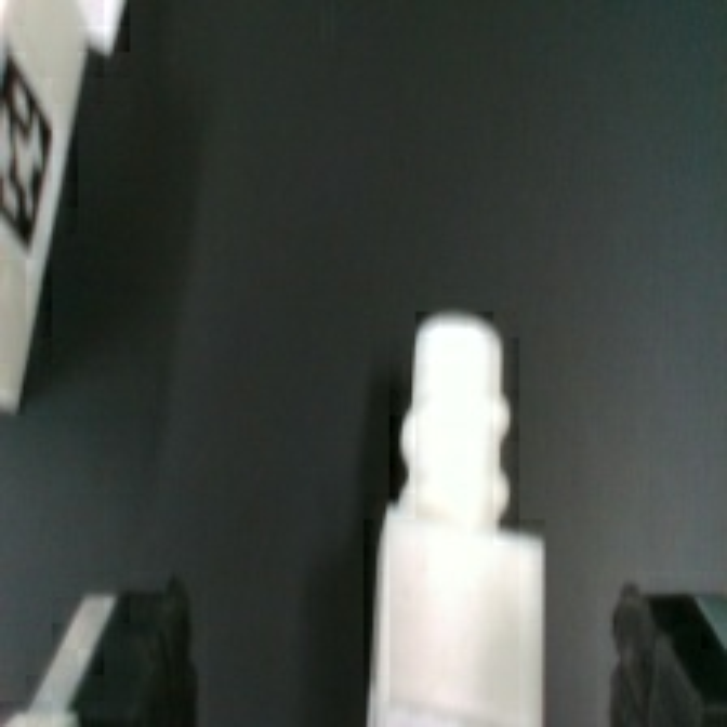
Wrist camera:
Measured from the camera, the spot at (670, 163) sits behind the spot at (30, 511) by 2 cm.
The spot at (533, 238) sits 14 cm from the camera.
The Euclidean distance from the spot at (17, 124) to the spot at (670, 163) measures 17 cm.
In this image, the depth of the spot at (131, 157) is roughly 14 cm.
